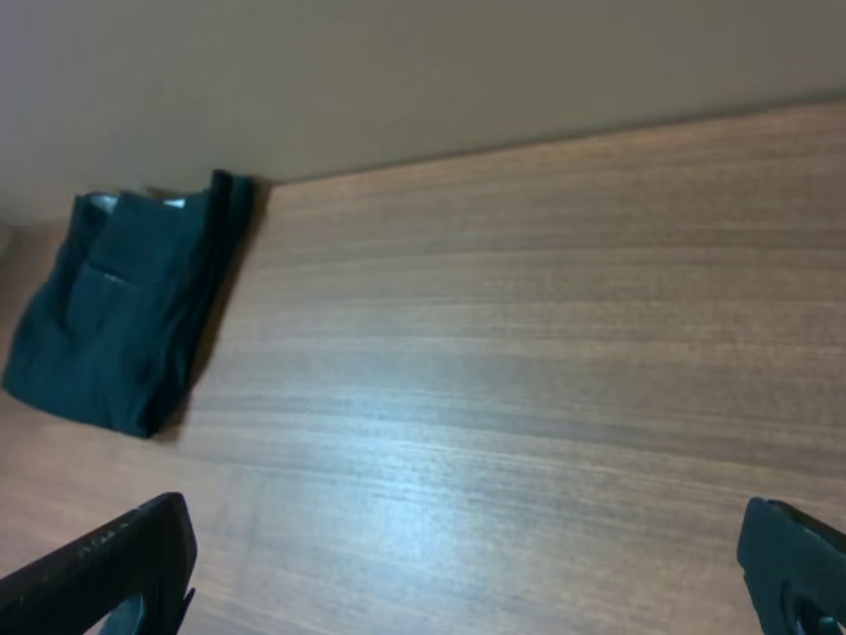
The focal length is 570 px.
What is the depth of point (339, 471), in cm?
41.0
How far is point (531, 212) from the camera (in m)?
0.43
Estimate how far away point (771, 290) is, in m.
0.33
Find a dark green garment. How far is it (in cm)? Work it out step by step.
Location: (115, 318)
Endpoints: (80, 420), (160, 201)
Apparent span = sqrt((160 - 80)**2 + (420 - 201)**2) = 233 px
True span ~ 23.8 cm
Distance from the camera = focal length * true span / apparent span = 570 * 23.8 / 233 = 58.2 cm
